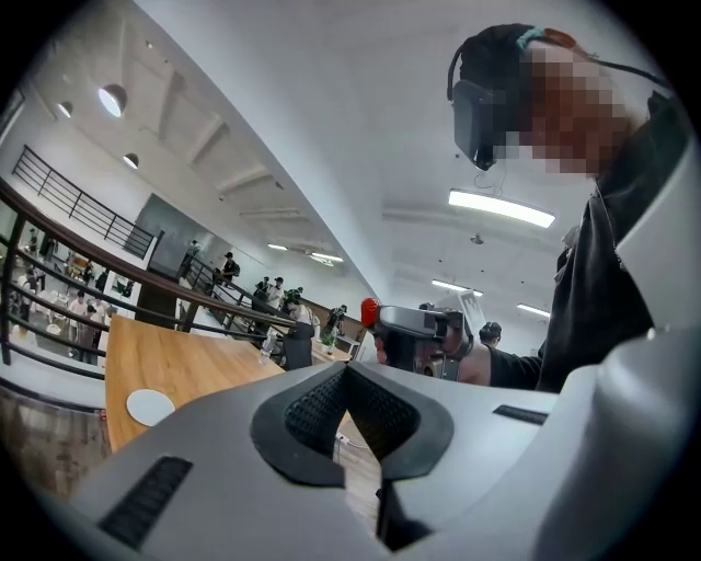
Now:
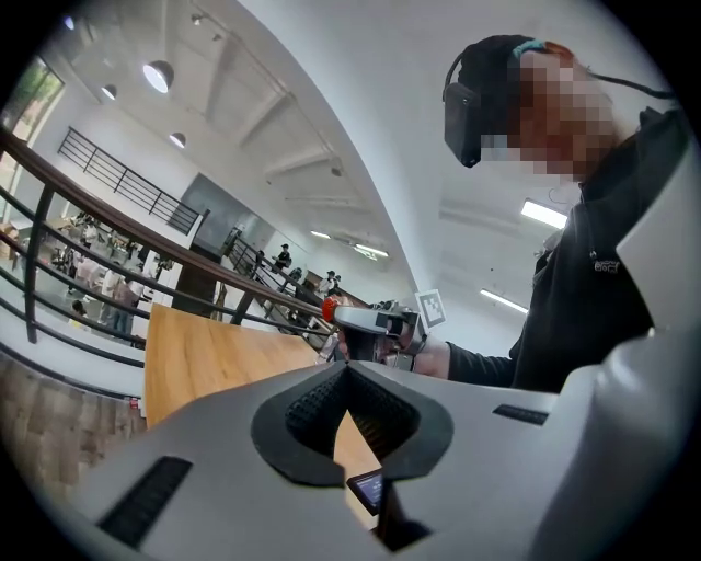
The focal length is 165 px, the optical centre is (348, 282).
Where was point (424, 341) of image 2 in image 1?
moved
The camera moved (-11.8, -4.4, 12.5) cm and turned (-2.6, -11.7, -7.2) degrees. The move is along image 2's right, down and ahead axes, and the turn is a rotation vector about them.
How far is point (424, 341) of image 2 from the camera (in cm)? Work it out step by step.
In image 1: it moved, so can't triangulate
Depth ≈ 25.8 cm
